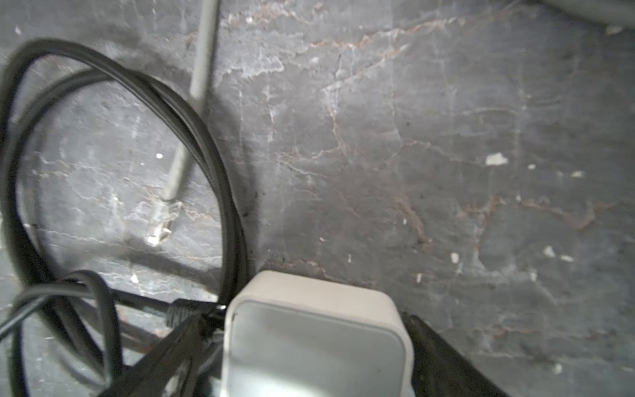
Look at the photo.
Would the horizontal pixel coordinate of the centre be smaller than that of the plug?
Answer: no
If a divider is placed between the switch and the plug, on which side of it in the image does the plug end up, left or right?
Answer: left
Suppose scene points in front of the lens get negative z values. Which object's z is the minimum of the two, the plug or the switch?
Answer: the plug
